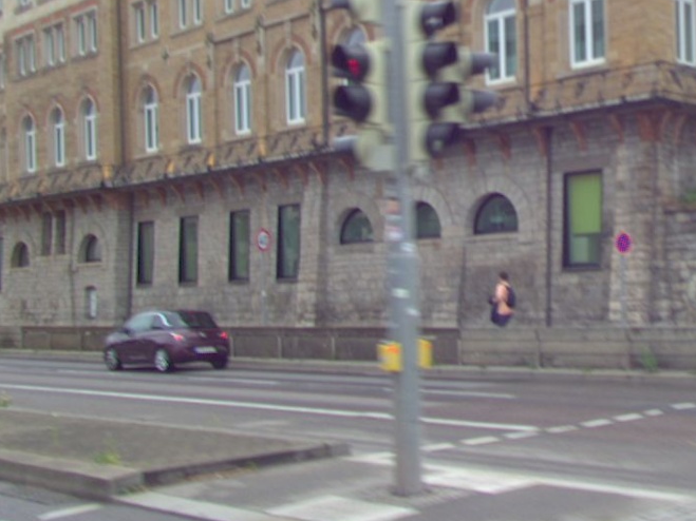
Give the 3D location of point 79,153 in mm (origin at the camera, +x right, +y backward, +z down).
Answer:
(-10160, -43004, -4030)

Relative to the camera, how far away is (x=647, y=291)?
22810mm

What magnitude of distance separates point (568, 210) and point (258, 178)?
1244cm

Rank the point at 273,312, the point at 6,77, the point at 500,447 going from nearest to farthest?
the point at 500,447 → the point at 273,312 → the point at 6,77

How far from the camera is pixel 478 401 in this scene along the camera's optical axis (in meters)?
15.9

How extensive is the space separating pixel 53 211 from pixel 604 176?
26.6m

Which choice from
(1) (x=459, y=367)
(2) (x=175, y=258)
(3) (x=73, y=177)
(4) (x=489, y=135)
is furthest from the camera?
(3) (x=73, y=177)

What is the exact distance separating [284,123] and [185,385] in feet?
46.8

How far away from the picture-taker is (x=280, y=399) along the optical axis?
17.5 m

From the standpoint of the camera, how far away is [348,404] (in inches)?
619

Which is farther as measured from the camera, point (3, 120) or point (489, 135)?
point (3, 120)

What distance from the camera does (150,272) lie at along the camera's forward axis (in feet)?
135

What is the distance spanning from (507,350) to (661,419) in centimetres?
870

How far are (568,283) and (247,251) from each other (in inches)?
517

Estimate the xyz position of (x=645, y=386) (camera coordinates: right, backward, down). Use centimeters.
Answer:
(508, -1739, 208)

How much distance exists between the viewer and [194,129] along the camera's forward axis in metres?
38.1

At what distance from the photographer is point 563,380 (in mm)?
18924

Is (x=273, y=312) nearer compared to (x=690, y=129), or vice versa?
(x=690, y=129)

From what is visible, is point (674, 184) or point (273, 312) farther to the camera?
point (273, 312)

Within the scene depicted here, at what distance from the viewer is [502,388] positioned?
17951mm

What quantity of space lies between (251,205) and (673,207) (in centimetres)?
1582

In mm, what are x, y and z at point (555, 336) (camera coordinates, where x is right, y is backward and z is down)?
(4035, -20161, 1459)

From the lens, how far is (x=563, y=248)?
2506 cm
